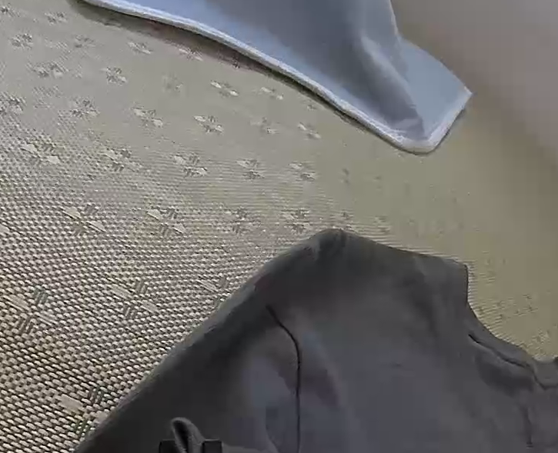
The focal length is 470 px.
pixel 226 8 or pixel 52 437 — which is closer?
pixel 52 437

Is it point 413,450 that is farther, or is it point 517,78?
point 517,78

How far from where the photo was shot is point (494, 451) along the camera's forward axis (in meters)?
0.234

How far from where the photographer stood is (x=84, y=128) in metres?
0.223

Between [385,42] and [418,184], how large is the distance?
17.5 centimetres

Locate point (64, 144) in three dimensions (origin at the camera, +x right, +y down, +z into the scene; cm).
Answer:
(-10.0, -4.3, 20.9)

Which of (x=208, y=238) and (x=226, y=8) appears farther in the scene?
(x=226, y=8)

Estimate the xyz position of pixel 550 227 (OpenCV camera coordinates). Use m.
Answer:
(0.393, -0.021, 0.607)

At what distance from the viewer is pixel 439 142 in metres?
0.490

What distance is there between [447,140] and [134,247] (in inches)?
17.18

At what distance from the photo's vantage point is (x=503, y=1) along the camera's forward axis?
0.843 meters

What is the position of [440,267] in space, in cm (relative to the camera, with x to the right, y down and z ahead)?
(10.9, 2.3, 30.6)

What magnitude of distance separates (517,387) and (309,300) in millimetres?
180

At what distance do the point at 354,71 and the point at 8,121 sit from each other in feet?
1.071

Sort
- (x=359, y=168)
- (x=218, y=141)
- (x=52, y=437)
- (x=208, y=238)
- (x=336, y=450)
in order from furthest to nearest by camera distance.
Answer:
(x=359, y=168) > (x=218, y=141) > (x=208, y=238) > (x=336, y=450) > (x=52, y=437)

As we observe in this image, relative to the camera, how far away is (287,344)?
0.662ft

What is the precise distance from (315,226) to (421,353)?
0.302ft

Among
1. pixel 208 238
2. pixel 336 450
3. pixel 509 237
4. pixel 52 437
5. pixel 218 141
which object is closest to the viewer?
pixel 52 437

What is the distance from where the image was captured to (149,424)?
5.46 inches

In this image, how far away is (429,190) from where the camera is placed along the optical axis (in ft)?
1.306

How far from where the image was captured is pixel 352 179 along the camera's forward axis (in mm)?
328

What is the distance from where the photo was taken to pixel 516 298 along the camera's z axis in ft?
1.264

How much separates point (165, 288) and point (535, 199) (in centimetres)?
62.5
